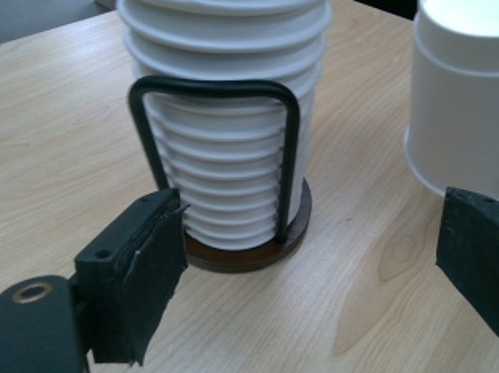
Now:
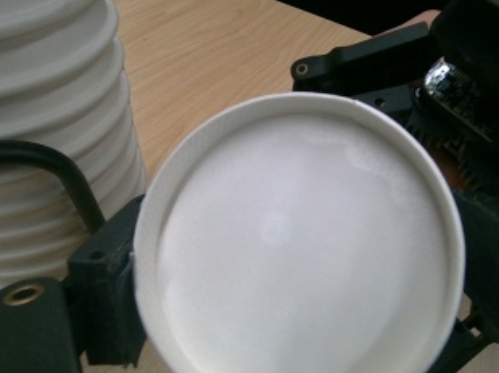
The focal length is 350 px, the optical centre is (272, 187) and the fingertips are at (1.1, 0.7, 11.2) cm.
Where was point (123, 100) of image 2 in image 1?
[319, 70]
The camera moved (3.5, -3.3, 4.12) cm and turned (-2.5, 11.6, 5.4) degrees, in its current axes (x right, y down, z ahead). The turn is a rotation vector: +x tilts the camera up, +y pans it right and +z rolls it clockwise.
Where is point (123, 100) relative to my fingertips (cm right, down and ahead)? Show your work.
In image 1: (319, 70)
Lens distortion: small
Corrected for the turn = (319, 70) rotated by (2.5, -11.6, -5.4) degrees = (236, 53)
Shift in x = 236 − 123 = 113 px
Pixels from centre = 236 − 272 = -36 px
Depth = (focal length × move right − pixels from centre × move ahead) / shift = (350 × 3.5 − (-36) × 4.12) / 113 = (1225 − (-148.32)) / 113 = 1373.32 / 113 = 12.2 cm
Right of the camera = (x − centre x) × depth / focal length = (123 − 272) × 12.2 / 350 = -5.2 cm
Down from the camera = (y − centre y) × depth / focal length = (100 − 187) × 12.2 / 350 = -3.0 cm
Offset = (right, down, depth) − fingertips = (-5.2, -3.0, 12.2) − (1.1, 0.7, 11.2) = (-6.3, -3.7, 1.0) cm
Between the fingers? no
